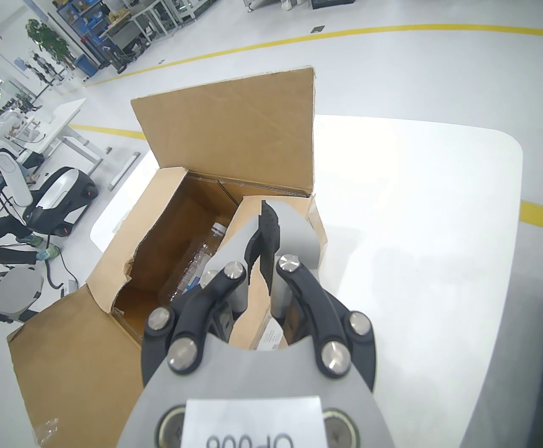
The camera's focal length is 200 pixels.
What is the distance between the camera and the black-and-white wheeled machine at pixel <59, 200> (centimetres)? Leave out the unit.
172.6
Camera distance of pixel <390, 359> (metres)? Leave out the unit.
0.260
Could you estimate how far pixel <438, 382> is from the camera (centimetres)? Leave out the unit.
22.8
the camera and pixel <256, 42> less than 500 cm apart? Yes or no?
Yes
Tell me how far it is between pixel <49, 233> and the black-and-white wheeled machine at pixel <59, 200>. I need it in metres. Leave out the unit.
0.320
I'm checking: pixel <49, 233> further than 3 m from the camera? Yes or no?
No
